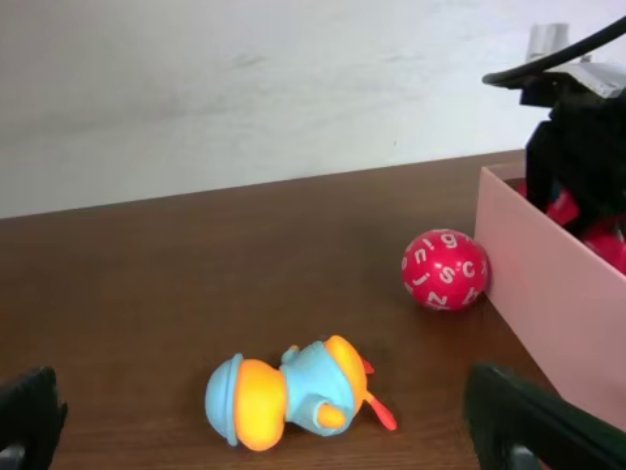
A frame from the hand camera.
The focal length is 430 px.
In a Ken Burns effect going from the red numbered ball to the duck toy, does the view drift left or right?
A: left
B: right
Answer: A
Which way, left or right in the camera view, would the red numbered ball need to slide to close the horizontal gap with the duck toy?
A: left
B: right
Answer: A
If rows were numbered upward starting from the bottom edge, which of the red numbered ball or the duck toy would be in a higher-numbered row?
A: the duck toy
B: the red numbered ball
Answer: B
